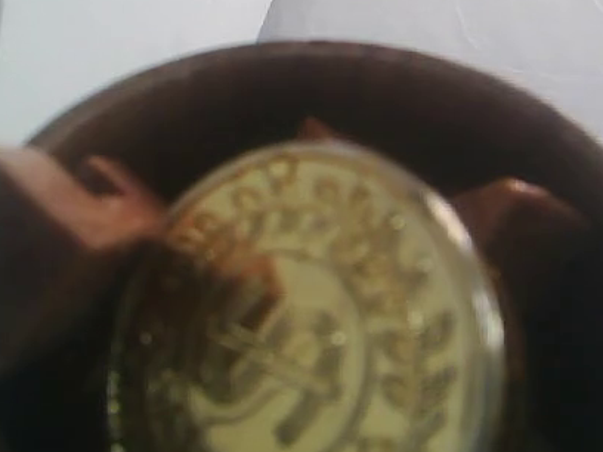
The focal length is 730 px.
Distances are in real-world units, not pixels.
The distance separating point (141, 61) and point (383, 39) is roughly 37 centimeters.
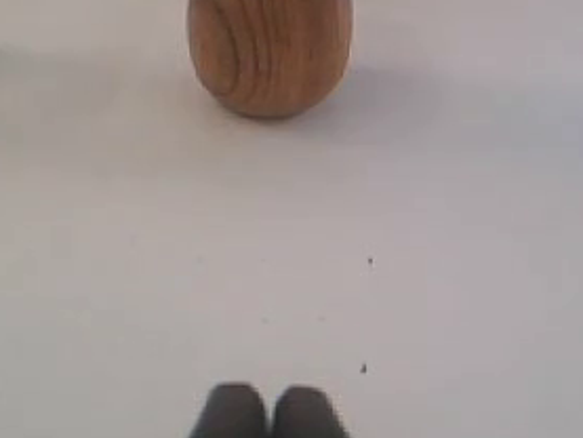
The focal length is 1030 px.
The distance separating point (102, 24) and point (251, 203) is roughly 20 centimeters.
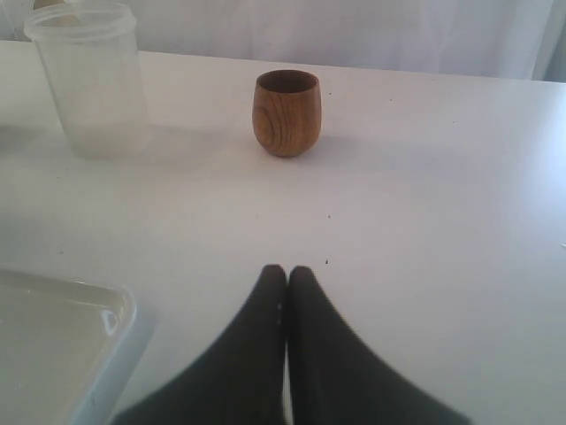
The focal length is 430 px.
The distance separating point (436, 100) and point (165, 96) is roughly 40 centimeters.
